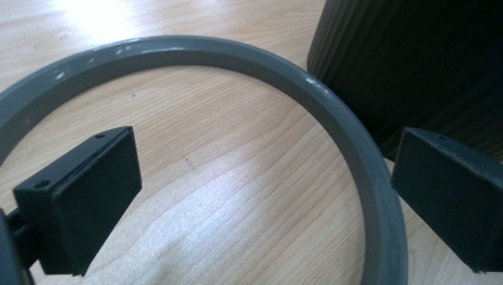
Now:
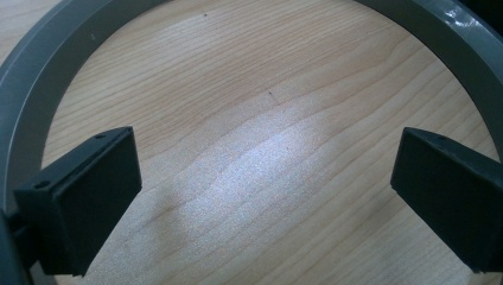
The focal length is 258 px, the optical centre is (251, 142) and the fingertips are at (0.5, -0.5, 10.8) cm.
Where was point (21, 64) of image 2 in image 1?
out of view
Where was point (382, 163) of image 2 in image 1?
[276, 209]
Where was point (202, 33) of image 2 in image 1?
[130, 111]
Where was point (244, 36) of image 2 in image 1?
[167, 112]
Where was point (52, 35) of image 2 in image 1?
out of view
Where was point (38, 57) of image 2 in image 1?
out of view
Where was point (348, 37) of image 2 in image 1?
[250, 108]
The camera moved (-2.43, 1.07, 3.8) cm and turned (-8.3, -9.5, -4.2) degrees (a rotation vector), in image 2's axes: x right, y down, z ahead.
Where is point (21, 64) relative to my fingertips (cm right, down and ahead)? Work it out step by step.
Match in image 1: out of view, so can't triangulate
Depth ≈ 11.4 cm
Right of the camera = (x − centre x) × depth / focal length = (21 − 251) × 11.4 / 258 = -10.2 cm
Down from the camera = (y − centre y) × depth / focal length = (64 − 142) × 11.4 / 258 = -3.4 cm
Offset = (right, down, depth) − fingertips = (-10.2, -3.4, 11.4) − (0.5, -0.5, 10.8) = (-10.7, -2.9, 0.6) cm
Between the fingers? no
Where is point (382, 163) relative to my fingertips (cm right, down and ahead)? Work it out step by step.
Match in image 1: (276, 209)
Lens distortion: small
Without the rotation = (276, 209) rotated by (8.3, 9.5, 4.2) degrees = (315, 175)
Disparity in x = 315 − 382 = -67 px
Pixels from centre = 315 − 251 = 64 px
Depth = (focal length × move right − pixels from centre × move ahead) / disparity = (258 × (-2.43) − 64 × 3.8) / (-67) = (-626.94 − 243.2) / (-67) = -870.14 / (-67) = 13.0 cm
Right of the camera = (x − centre x) × depth / focal length = (382 − 251) × 13.0 / 258 = 6.6 cm
Down from the camera = (y − centre y) × depth / focal length = (163 − 142) × 13.0 / 258 = 1.1 cm
Offset = (right, down, depth) − fingertips = (6.6, 1.1, 13.0) − (0.5, -0.5, 10.8) = (6.1, 1.6, 2.2) cm
Between the fingers? no
